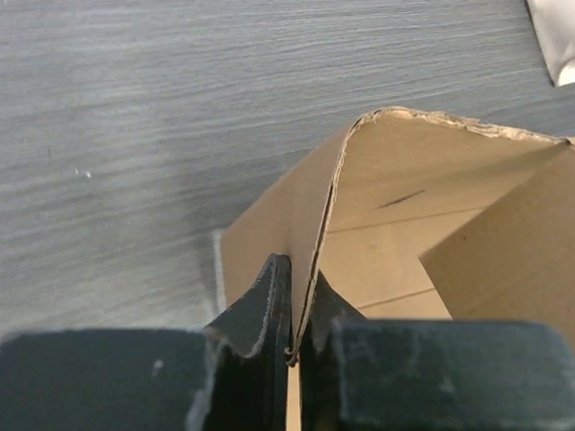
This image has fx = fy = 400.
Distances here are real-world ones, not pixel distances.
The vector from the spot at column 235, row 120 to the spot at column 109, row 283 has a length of 133 mm.
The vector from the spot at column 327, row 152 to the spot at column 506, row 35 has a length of 368 mm.
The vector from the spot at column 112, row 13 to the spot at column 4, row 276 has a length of 172 mm.
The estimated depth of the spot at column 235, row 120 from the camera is 275 mm.
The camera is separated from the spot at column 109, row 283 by 238 mm.
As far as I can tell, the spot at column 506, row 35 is 379 mm from the camera.
